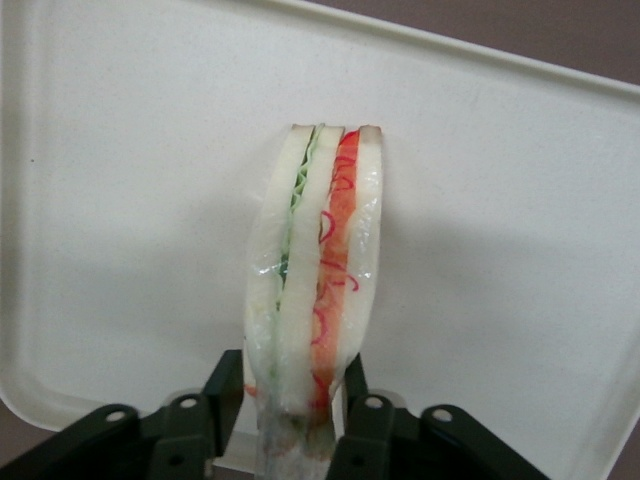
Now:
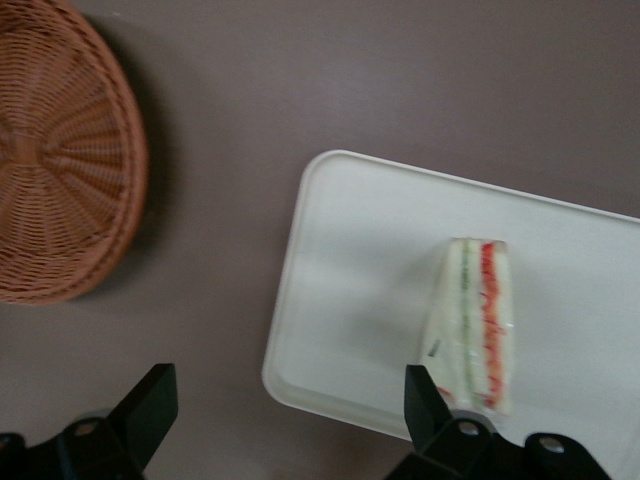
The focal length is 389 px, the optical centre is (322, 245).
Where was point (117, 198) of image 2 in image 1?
out of view
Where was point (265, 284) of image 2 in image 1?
out of view
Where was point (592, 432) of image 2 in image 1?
[522, 438]
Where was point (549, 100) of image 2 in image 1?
out of view
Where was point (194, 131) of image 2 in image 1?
out of view
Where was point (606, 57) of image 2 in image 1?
out of view
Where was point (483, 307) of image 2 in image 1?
[323, 237]
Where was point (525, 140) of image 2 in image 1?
out of view
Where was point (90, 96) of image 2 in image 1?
out of view
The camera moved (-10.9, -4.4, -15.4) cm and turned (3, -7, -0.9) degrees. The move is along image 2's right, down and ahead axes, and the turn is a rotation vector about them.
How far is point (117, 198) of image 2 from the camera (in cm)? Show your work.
In image 1: out of view, so can't triangulate
Depth by eye: about 38.1 cm
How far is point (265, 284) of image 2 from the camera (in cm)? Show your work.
In image 1: out of view, so can't triangulate
Depth by eye: about 39.4 cm
